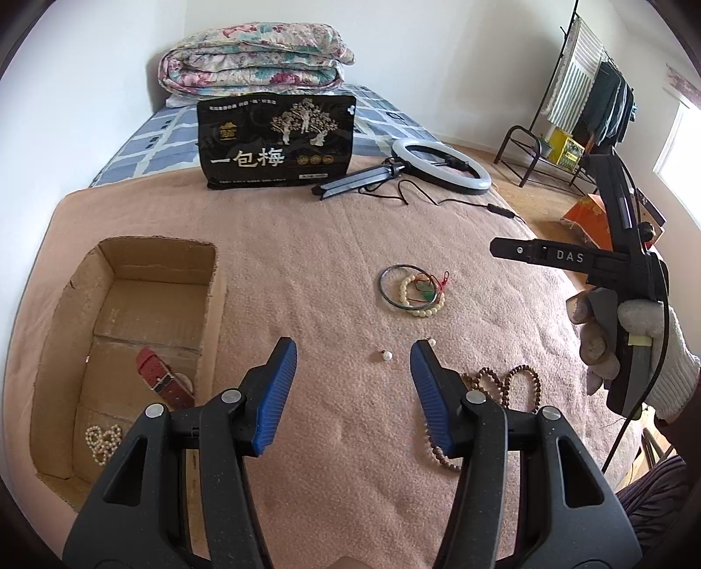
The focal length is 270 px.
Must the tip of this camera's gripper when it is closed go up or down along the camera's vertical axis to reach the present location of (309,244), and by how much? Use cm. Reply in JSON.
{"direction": "up", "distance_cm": 7.4}

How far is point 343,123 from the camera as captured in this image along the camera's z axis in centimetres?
36.4

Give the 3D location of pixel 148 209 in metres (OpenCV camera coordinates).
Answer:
(-0.316, -0.103, 0.324)

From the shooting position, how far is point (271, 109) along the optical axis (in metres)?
0.319

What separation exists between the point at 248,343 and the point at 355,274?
0.146m

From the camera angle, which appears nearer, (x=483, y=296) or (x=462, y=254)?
(x=483, y=296)

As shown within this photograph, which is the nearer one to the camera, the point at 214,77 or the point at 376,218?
the point at 376,218

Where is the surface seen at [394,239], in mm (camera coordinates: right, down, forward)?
(60, -52, 376)

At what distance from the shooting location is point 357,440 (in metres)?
0.199

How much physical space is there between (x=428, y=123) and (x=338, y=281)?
69.19 inches

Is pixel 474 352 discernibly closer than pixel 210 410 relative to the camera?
No

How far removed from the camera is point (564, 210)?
154.1cm

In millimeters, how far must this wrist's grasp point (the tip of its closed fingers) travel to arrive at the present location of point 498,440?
86

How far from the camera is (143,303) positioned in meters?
0.227

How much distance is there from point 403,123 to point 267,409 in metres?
0.990

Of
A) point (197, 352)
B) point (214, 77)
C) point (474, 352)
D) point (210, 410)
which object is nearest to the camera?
point (210, 410)

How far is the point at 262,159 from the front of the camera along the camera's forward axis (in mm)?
361

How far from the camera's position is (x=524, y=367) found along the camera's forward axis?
0.866 ft

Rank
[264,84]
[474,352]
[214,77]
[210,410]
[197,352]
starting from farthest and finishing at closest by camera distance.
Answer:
[264,84] > [214,77] > [474,352] > [197,352] > [210,410]

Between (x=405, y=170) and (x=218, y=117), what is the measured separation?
37.0 centimetres

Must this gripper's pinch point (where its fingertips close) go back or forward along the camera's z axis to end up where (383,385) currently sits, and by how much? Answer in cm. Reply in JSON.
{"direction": "forward", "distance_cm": 10.6}

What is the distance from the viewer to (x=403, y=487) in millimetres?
174

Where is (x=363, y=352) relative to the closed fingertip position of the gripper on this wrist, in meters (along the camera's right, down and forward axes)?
(0.012, 0.040, 0.126)

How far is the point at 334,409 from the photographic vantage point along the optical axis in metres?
0.213

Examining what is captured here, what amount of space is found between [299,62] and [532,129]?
1.782 meters

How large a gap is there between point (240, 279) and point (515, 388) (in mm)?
340

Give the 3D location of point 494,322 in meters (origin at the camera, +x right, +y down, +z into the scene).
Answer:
(0.183, 0.060, 0.308)
